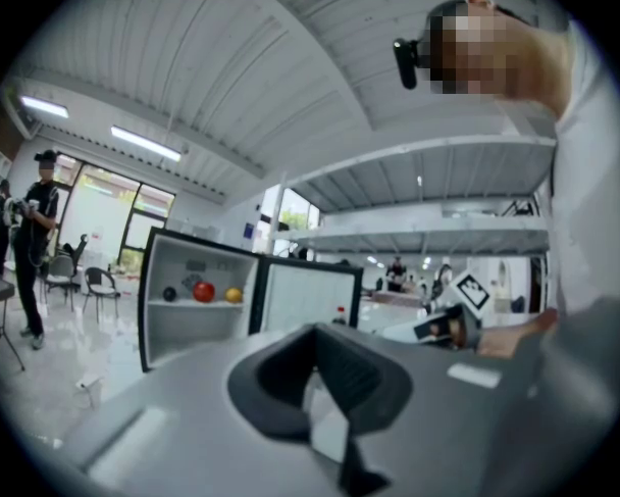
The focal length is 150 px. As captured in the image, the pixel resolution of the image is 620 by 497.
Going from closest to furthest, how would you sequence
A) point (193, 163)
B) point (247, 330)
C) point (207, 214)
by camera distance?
point (247, 330) → point (193, 163) → point (207, 214)

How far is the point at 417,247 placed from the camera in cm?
89.5

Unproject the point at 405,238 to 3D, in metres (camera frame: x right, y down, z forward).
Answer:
(0.512, -0.055, 0.747)

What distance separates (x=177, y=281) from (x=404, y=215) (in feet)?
4.904

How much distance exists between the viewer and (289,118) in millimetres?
1494

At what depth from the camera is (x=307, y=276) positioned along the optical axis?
591mm

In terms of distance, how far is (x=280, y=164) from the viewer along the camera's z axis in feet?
7.600

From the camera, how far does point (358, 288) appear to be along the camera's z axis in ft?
1.920

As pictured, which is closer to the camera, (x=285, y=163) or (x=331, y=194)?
(x=331, y=194)

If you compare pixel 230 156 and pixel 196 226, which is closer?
pixel 230 156

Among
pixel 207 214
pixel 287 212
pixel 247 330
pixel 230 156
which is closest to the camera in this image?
pixel 247 330

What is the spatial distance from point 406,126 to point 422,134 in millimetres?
185

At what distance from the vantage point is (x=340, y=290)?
586mm

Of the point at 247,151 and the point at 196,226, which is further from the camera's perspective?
the point at 196,226

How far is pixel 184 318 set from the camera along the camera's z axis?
501 millimetres

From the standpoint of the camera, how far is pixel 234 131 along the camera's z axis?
5.537 ft

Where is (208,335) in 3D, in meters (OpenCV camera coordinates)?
(-0.463, 0.395, 0.575)

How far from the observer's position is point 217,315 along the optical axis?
618 millimetres

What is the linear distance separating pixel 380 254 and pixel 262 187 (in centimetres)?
258.3

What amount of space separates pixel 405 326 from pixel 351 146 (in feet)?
6.833

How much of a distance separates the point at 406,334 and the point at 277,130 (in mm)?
2291

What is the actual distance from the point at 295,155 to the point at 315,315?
2.299 metres

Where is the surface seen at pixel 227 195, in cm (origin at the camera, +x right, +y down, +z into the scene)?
(-218.4, -141.0, 370.1)
